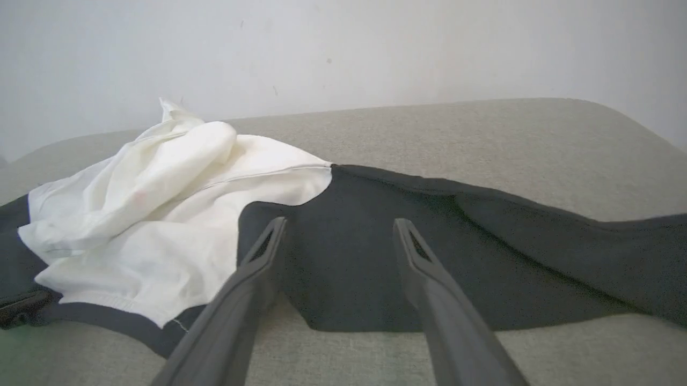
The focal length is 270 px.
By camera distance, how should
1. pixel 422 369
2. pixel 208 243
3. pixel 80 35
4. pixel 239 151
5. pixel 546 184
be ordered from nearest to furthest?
1. pixel 422 369
2. pixel 208 243
3. pixel 546 184
4. pixel 239 151
5. pixel 80 35

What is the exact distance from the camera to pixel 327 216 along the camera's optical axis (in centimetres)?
22.1

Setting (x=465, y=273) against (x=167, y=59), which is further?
(x=167, y=59)

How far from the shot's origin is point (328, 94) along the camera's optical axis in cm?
55.7

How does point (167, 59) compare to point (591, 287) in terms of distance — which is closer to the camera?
point (591, 287)

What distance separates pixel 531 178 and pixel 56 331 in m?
0.400

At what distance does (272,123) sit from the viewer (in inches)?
15.70

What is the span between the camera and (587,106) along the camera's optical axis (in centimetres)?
36.1

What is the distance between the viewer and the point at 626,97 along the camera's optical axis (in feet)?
1.613

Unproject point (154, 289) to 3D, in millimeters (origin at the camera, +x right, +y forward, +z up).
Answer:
(-132, 184, -69)

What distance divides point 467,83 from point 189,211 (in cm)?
52.2

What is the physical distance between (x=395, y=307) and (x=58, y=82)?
0.905 metres

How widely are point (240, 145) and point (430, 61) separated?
401mm

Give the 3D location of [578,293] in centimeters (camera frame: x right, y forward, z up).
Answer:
(14.3, 15.4, -6.2)

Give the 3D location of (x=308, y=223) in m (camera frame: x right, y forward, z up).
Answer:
(-0.027, 0.217, -0.026)

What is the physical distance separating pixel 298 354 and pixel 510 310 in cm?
12.8

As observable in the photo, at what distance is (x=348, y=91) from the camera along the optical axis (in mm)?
549

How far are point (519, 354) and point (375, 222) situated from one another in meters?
0.118

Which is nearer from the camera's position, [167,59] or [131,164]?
[131,164]

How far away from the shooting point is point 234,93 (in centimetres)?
58.0

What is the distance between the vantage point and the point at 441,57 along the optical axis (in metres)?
0.486

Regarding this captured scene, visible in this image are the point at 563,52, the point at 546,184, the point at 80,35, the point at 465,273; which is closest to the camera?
the point at 465,273

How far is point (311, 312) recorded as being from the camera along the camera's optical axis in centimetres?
16.6
